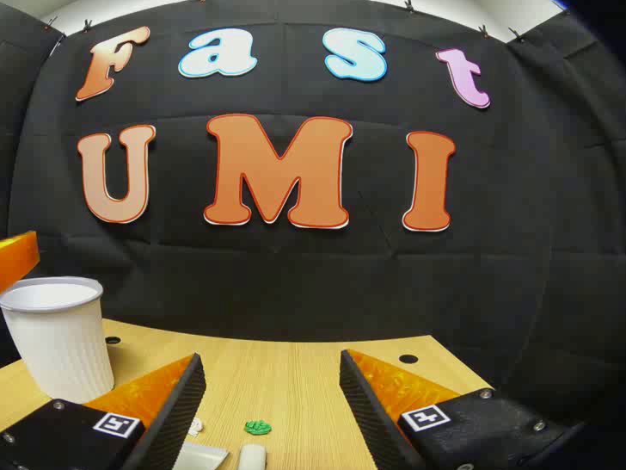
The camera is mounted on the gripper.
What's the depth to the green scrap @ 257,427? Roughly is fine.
Approximately 35 cm.
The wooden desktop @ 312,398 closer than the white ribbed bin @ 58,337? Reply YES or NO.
NO
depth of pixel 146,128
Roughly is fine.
I'd estimate 60 cm.
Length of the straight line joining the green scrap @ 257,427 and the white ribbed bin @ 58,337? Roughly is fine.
36 cm
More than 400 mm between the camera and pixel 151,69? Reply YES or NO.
YES
